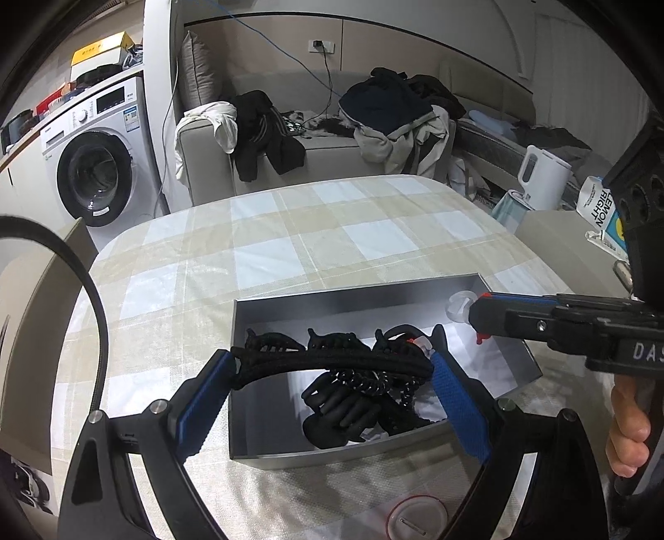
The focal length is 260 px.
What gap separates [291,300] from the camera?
163 millimetres

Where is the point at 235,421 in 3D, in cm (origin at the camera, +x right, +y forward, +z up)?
(-4.7, 10.4, -6.7)

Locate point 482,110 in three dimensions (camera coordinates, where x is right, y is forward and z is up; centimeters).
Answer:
(140.6, 167.0, 162.4)

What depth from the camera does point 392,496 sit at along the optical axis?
120mm

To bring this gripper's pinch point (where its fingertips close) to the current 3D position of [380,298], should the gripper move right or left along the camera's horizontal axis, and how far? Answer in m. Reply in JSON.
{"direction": "right", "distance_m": 0.034}

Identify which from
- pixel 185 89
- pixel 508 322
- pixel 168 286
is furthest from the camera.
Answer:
pixel 185 89

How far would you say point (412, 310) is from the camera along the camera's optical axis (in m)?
0.19

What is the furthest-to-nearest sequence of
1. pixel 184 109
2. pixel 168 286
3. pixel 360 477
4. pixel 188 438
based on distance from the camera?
pixel 184 109, pixel 168 286, pixel 360 477, pixel 188 438

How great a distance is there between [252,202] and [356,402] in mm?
357

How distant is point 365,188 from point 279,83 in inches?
48.77

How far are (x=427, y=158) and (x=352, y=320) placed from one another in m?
1.28

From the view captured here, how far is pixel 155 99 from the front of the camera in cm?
67.8

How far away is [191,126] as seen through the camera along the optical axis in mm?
704

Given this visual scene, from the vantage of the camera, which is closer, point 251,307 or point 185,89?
point 251,307

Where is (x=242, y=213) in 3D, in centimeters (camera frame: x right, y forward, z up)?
(-13.6, 36.1, 10.6)

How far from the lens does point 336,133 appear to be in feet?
3.58

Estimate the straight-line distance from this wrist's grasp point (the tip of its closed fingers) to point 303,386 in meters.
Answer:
0.07

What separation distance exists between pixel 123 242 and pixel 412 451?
0.47 meters

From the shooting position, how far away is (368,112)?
1.01 metres

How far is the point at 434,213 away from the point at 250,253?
29.0 cm

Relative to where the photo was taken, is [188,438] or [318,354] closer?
[188,438]

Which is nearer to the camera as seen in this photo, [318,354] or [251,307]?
[318,354]

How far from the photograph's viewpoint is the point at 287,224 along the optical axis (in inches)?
13.36

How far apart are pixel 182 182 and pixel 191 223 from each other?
2.487 feet

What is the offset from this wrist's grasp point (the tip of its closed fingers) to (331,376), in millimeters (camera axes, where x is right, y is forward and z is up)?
(0, 10, -19)

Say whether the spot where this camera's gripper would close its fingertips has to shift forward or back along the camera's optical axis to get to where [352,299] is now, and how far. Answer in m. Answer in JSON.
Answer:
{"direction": "forward", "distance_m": 0.043}

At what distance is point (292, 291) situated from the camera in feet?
0.82
